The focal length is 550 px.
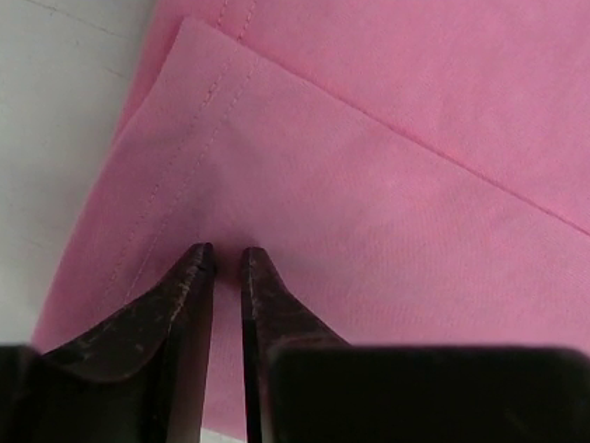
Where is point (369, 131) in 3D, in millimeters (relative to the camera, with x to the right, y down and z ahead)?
(19, -23, 142)

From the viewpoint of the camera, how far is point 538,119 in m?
0.143

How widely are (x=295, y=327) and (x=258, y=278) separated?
0.027 m

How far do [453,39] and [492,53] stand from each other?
0.41 inches

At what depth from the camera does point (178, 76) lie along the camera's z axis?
136mm

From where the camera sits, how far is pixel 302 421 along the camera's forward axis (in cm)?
3.3

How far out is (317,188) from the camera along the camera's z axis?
147mm

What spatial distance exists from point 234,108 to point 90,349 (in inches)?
3.11

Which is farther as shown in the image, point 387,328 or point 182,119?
point 387,328

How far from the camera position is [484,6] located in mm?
134

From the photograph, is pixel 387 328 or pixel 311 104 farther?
pixel 387 328

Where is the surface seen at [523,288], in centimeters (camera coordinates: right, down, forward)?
(6.2, 1.8, 15.8)

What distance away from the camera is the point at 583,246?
155 millimetres

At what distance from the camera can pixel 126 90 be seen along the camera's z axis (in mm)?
138

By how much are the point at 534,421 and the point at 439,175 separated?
118 mm

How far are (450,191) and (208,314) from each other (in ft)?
0.235

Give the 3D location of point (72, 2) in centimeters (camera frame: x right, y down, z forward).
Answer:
(-5.6, -5.5, 13.0)

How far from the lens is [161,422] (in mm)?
77

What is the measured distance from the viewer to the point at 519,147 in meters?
0.145

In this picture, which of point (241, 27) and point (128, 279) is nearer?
point (241, 27)

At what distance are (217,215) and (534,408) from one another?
120 millimetres
